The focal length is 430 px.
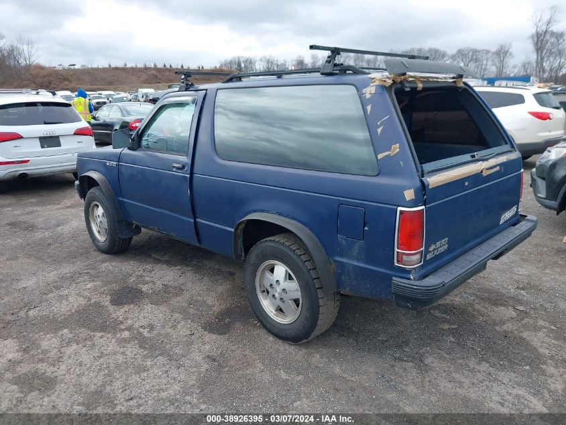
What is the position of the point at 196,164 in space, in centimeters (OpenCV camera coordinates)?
(-75, -42, 369)

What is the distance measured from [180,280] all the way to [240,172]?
1628 millimetres

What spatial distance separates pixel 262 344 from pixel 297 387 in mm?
562

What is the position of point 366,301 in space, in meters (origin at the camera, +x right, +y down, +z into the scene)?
(0.76, 0.81, 3.88)

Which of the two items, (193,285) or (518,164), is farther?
(193,285)

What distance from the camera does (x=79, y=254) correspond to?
5.15 metres

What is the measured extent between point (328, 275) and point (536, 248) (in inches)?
135

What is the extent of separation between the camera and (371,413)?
2.55 metres

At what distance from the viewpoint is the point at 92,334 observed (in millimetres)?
3421

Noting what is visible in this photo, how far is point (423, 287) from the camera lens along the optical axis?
8.28 ft

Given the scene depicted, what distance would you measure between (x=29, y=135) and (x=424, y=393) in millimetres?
7553

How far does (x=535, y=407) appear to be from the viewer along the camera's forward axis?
8.44ft

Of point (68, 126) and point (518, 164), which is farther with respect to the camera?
point (68, 126)

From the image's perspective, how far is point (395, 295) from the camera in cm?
262

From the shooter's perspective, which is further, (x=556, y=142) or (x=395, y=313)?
(x=556, y=142)

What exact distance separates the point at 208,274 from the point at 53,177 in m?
7.18

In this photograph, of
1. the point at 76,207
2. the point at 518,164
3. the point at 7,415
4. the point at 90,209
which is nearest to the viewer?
the point at 7,415

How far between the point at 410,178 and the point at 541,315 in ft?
6.79

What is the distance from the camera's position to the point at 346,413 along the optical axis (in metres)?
2.56

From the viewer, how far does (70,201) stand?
7734 mm

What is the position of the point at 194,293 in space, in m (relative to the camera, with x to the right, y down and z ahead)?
(-0.85, 0.77, 4.11)

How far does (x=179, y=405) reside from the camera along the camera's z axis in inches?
104

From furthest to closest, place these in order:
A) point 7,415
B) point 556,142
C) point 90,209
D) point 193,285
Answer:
1. point 556,142
2. point 90,209
3. point 193,285
4. point 7,415
